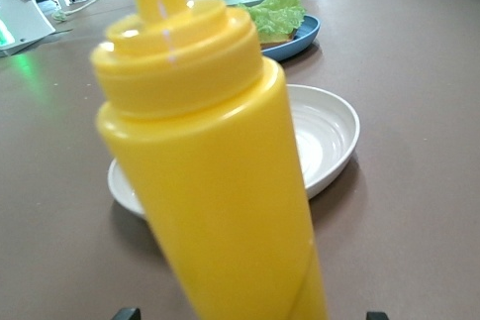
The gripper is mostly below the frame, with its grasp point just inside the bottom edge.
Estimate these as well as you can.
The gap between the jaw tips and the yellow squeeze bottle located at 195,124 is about 11.3 centimeters.
